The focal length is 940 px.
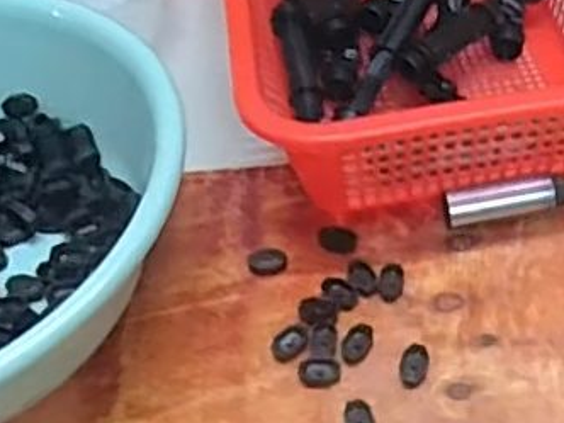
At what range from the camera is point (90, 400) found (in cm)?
50.1

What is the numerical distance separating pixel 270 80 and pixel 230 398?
0.662 feet

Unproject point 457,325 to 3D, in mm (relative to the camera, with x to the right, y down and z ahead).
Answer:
(95, 62, 504)

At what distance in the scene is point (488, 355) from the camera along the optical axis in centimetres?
48.9

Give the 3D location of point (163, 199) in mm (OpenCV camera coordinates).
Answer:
(-55, -6, 458)

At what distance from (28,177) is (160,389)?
0.170 metres

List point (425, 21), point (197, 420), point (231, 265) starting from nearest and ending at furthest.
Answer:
1. point (197, 420)
2. point (231, 265)
3. point (425, 21)

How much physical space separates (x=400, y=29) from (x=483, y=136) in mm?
136

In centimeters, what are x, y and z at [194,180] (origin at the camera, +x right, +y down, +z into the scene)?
(-5.3, -1.9, 59.8)

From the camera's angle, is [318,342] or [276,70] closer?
[318,342]

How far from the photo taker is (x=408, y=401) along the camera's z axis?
0.476 meters

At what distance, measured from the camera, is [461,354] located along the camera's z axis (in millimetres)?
491

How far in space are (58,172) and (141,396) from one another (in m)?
0.158

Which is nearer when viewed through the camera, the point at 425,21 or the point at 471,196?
the point at 471,196

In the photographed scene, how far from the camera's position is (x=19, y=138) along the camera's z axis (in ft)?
1.996

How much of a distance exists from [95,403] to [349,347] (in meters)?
0.132

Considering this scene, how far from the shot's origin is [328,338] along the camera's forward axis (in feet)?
1.650

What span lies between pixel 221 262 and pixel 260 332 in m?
0.054

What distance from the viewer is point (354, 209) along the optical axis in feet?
1.804

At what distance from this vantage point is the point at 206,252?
1.828 feet

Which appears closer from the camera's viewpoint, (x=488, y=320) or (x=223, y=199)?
(x=488, y=320)

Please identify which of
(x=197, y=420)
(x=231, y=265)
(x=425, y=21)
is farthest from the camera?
(x=425, y=21)

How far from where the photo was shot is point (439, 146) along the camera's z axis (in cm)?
51.9
